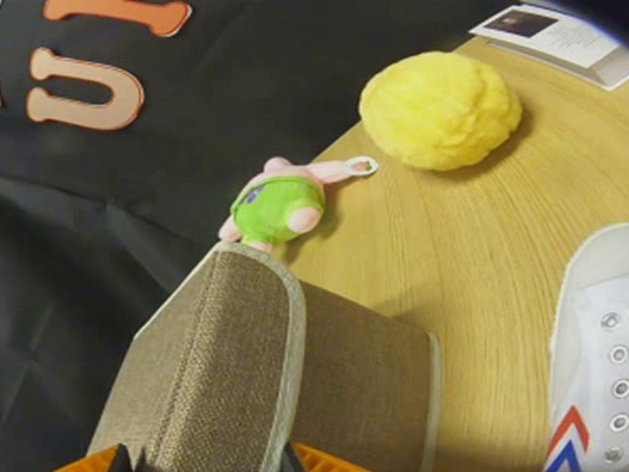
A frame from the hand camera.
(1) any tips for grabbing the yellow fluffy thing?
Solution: It looks soft, so close gently around its middle and let it compress a little.
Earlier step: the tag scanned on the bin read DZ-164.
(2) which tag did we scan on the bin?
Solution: The bin tag read DZ-164.
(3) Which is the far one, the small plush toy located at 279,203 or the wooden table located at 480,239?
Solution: the small plush toy
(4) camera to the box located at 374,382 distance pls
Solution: ~19.5 cm
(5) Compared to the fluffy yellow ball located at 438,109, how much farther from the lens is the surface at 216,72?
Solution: ~38.3 cm
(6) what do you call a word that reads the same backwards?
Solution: It's called a palindrome.
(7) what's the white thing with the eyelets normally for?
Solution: It's a shoe, worn on the foot for walking.
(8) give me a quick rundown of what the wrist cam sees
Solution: A light wooden table holds a brown fabric box, a pink and green soft toy, a fluffy yellow ball, a white shoe and a printed card. Black cloth with orange cut-out letters fills the left side. Orange gripper fingers just show at the bottom edge.
